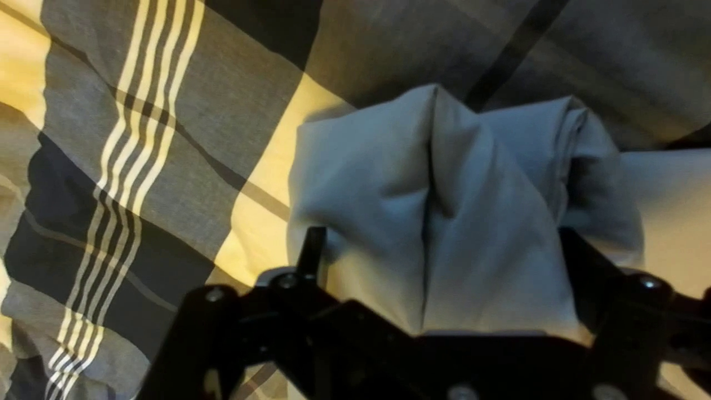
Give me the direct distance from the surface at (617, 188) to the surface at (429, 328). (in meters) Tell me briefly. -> roughly 0.087 metres
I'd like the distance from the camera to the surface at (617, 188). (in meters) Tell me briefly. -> 0.151 metres, roughly.
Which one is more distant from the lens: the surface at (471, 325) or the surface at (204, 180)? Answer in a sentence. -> It would be the surface at (204, 180).
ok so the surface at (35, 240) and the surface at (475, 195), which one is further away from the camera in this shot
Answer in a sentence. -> The surface at (35, 240) lies farther out.
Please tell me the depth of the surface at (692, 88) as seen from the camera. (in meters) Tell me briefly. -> Roughly 0.161 metres from the viewpoint.
